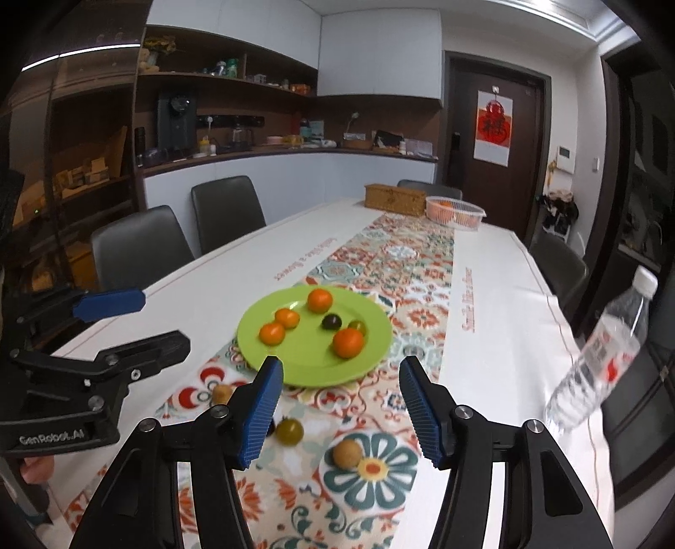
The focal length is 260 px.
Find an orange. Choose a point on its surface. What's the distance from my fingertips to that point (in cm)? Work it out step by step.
Where the fingertips would meet: pixel (343, 362), depth ≈ 12.9 cm
Orange: pixel (348, 342), depth ≈ 31.9 cm
Forward = object depth − fingertip depth = 31.9 − 12.9 = 19.0 cm
Right of the fingertips ≈ 0.7 cm
Down from the fingertips ≈ 2.7 cm
Straight-line distance = √(forward² + right² + down²) = √(19.0² + 0.7² + 2.7²) = 19.2 cm
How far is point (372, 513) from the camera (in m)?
0.167
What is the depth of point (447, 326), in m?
0.406
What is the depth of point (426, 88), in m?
1.400
